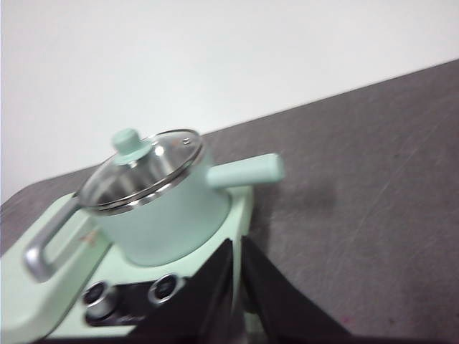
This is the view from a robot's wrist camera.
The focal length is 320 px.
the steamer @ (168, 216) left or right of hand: left
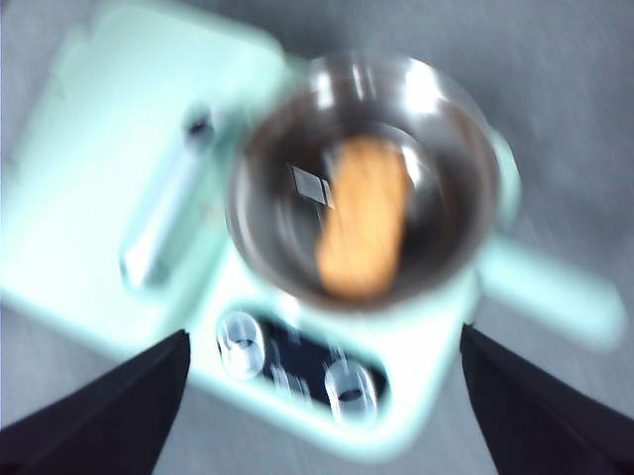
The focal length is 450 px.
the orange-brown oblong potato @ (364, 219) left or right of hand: right
